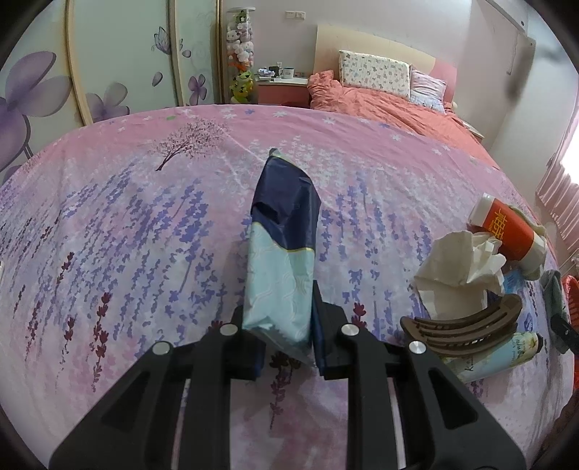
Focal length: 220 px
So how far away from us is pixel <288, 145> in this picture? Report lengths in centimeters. 23.4 centimeters
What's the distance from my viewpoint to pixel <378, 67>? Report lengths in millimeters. 1318 millimeters
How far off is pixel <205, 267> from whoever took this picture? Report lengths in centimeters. 13.3 centimeters
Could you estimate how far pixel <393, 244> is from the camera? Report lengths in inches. 6.1 inches
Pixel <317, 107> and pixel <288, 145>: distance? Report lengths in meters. 1.105 meters
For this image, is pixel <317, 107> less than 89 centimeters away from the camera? no
